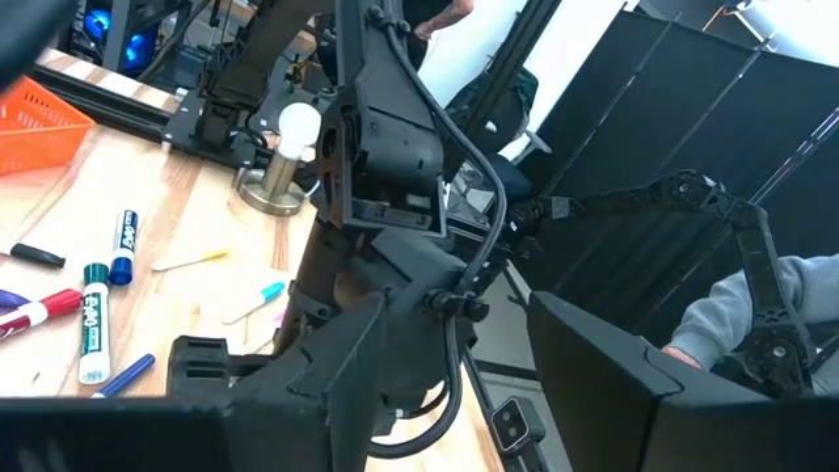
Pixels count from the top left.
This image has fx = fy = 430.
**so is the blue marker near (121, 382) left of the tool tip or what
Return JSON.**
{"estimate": true}

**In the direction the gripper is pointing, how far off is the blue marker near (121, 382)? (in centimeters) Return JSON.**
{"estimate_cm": 16}

